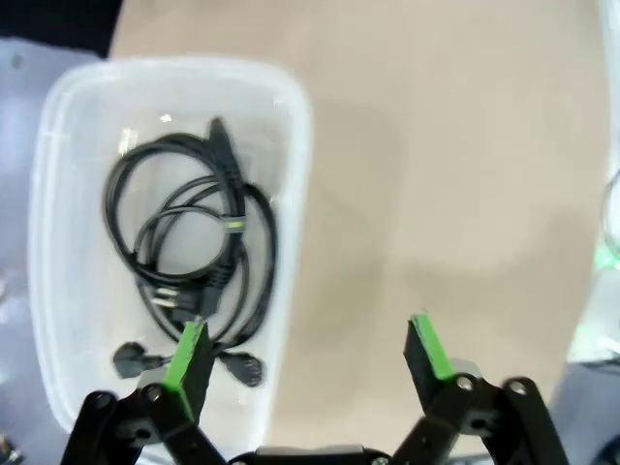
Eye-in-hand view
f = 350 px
1. What's the z-distance of the spot at <540, 291> from the camera? No need to be exact. Answer in a sentence.
The depth at the spot at <540, 291> is 34 centimeters.
2. What's the z-distance of the bin near <296, 127> from the camera? No need to be exact. Answer in a sentence.
The depth at the bin near <296, 127> is 21 centimeters.
3. What's the z-distance of the spot at <53, 336> from the camera? No need to be exact. Answer in a sentence.
The depth at the spot at <53, 336> is 24 centimeters.
4. What's the z-distance of the spot at <431, 255> from the camera? No need to be exact. Answer in a sentence.
The depth at the spot at <431, 255> is 33 centimeters.
5. What's the z-distance of the spot at <451, 295> from the camera? No need to be exact. Answer in a sentence.
The depth at the spot at <451, 295> is 34 centimeters.
6. What's the z-distance of the spot at <194, 149> from the camera? No need to be exact. Answer in a sentence.
The depth at the spot at <194, 149> is 27 centimeters.
7. In this picture, how far from the camera is the spot at <584, 225>? No need to be exact. Answer in a sentence.
Seen from the camera, the spot at <584, 225> lies at a depth of 33 centimeters.
